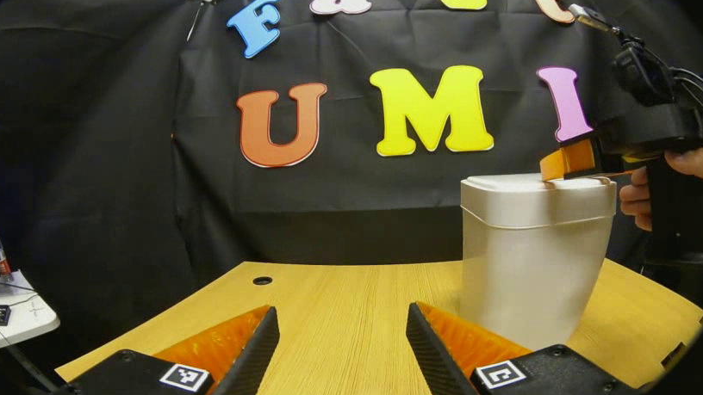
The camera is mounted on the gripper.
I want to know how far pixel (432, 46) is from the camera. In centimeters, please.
68.1

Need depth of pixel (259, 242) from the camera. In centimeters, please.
76.6

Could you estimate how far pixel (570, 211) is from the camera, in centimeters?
21.9

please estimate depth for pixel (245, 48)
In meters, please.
0.724

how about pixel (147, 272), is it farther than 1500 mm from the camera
No.

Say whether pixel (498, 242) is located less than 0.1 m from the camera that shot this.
No.

